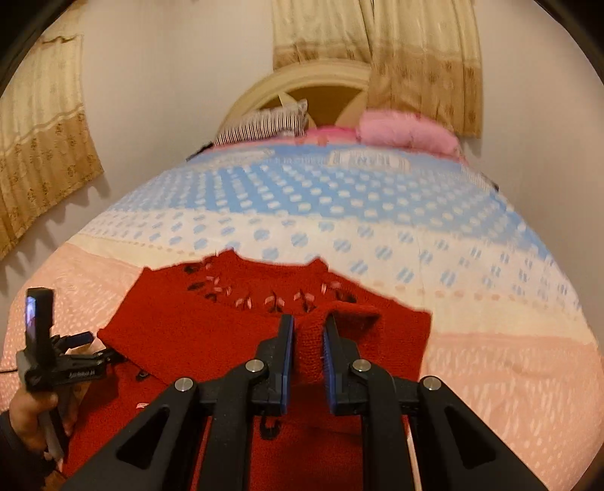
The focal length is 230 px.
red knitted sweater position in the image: x=211, y=336
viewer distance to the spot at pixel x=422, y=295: 28.2 cm
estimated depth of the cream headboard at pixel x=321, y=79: 125.7 cm
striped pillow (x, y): x=264, y=125
